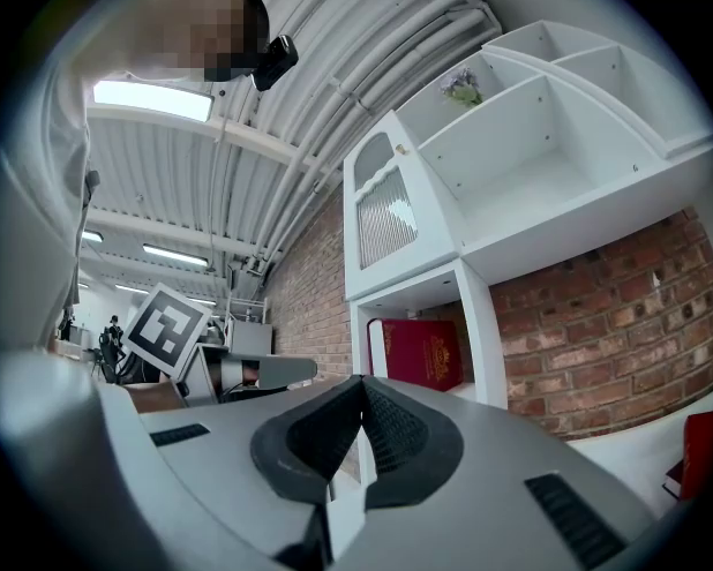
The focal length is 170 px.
How far is the red cover located at (422, 353) from where the picture was taken?
1 foot
So how far away from us is pixel (250, 222) in this picture?
8 feet
Range to pixel (256, 245)?
8 feet
How distant is the red cover located at (422, 353) from pixel (256, 245)?
9 feet
Determine whether pixel (339, 193) is positioned farther from the camera than pixel (309, 210).
No
